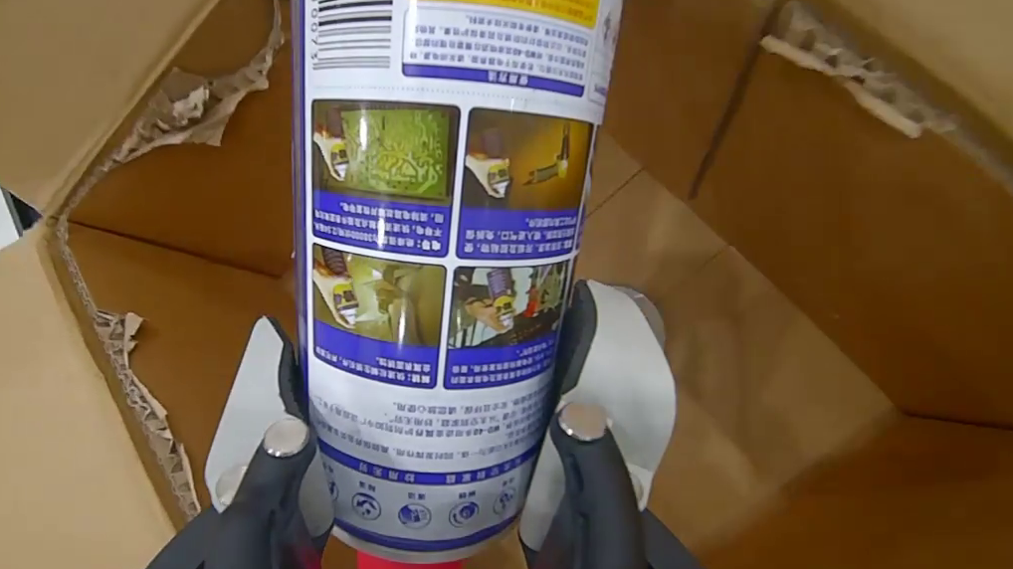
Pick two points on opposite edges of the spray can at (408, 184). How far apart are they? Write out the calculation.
Actual size: about 5.5 cm
Endpoints: (293, 181), (589, 191)
Size in the image = sqrt((589 - 293)^2 + (191 - 181)^2) = 296 px
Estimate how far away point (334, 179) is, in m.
0.08
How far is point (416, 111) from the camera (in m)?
0.07
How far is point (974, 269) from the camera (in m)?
0.13
